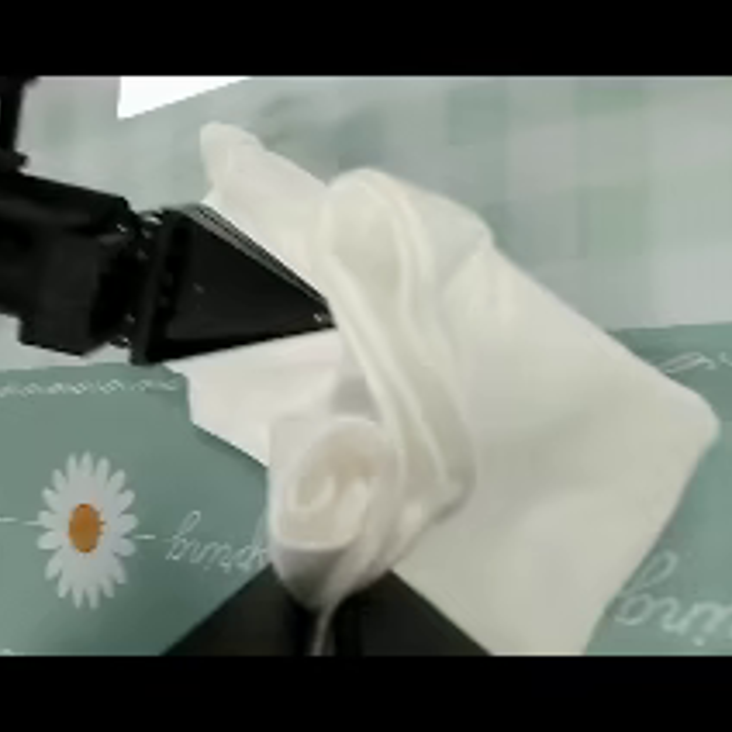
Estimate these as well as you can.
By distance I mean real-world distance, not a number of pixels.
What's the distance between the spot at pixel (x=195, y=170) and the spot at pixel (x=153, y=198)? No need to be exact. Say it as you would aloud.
Forty-six millimetres.

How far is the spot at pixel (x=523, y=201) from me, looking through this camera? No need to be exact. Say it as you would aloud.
Four hundred sixty-four millimetres.

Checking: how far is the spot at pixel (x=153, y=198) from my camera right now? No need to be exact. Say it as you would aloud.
Six hundred twenty-nine millimetres.

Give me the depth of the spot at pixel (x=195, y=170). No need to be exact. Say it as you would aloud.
Six hundred nine millimetres.

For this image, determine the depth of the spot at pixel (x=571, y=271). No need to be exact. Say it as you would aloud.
Four hundred thirty-nine millimetres.

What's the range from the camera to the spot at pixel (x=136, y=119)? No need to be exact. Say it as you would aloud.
Six hundred fifty-eight millimetres.

